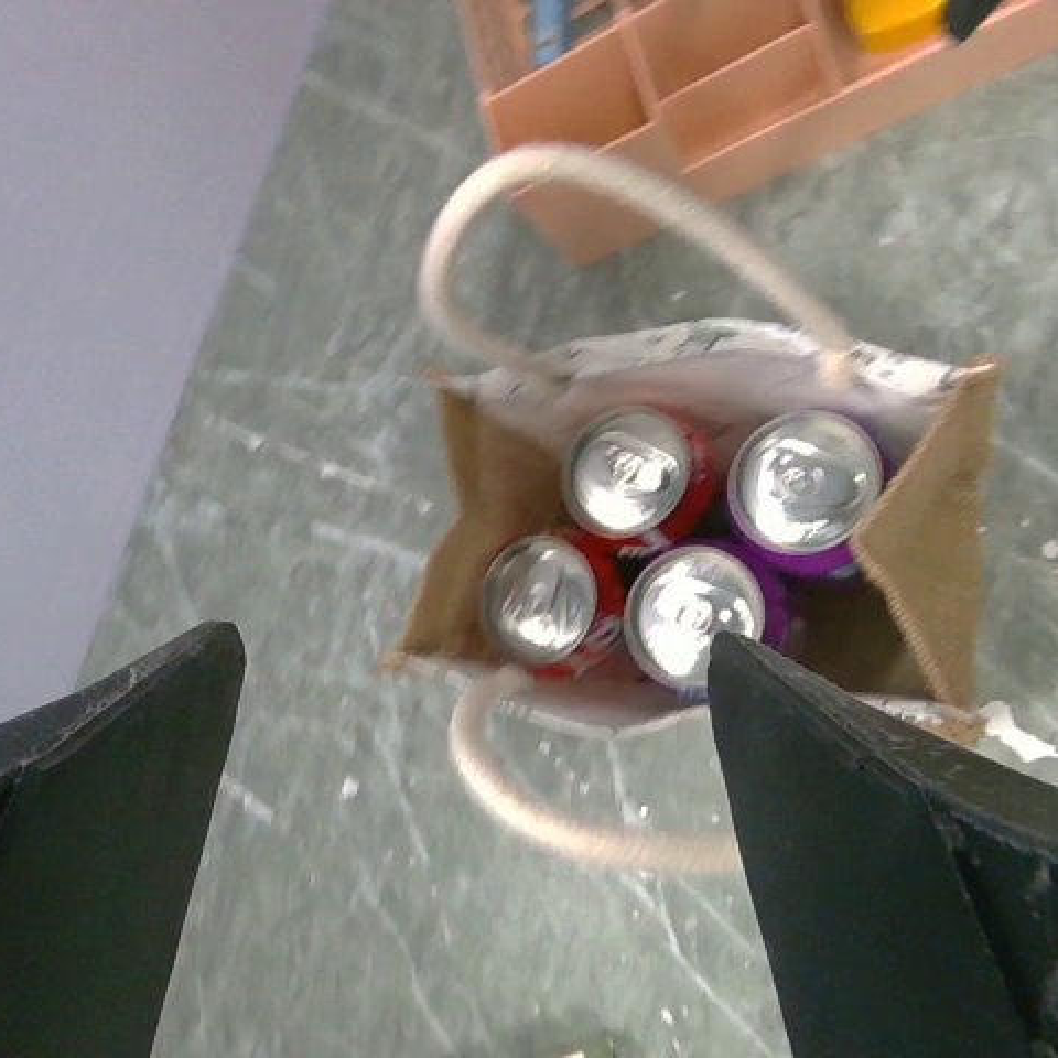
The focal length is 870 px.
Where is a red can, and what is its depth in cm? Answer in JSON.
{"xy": [642, 474], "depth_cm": 35.5}
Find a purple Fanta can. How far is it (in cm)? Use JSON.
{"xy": [807, 474], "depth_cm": 32.4}
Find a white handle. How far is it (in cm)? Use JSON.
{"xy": [543, 164], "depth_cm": 23.7}
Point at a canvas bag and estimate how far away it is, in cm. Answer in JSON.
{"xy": [882, 662], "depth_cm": 38.9}
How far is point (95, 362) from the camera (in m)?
0.604
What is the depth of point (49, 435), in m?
0.595
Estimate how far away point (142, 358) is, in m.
0.634
